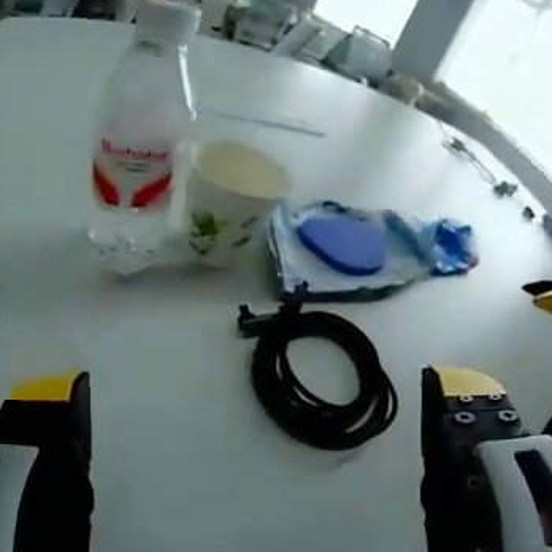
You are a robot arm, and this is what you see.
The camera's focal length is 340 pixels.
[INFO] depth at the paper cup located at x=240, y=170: 258mm
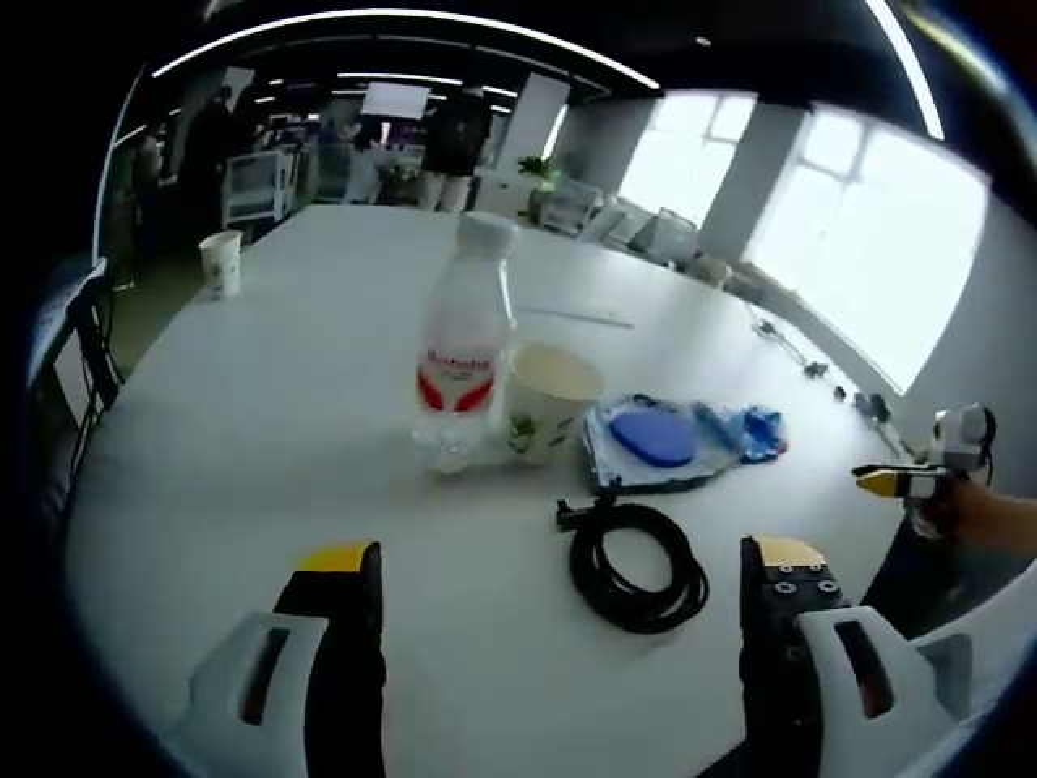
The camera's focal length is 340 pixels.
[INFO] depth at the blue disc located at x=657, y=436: 343mm
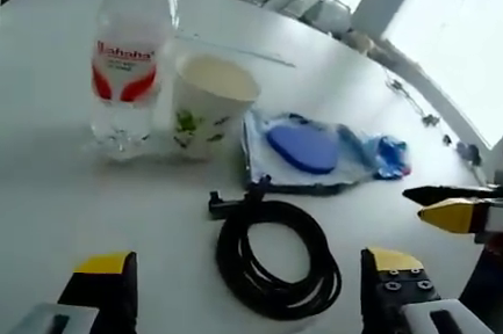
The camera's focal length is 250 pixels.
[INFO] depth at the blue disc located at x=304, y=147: 296mm
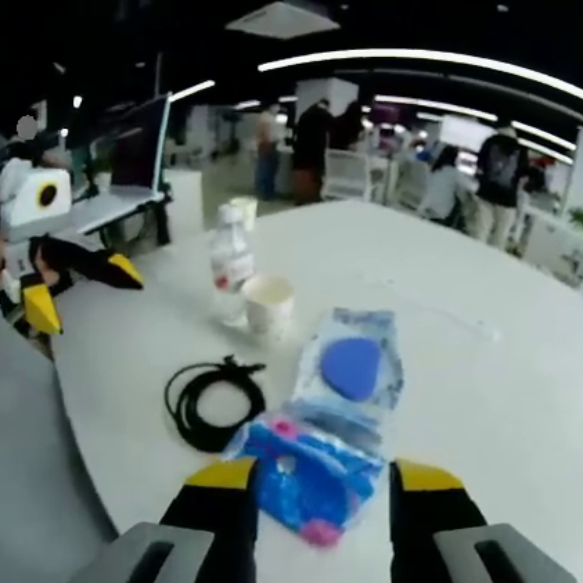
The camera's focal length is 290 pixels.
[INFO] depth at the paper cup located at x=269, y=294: 365mm
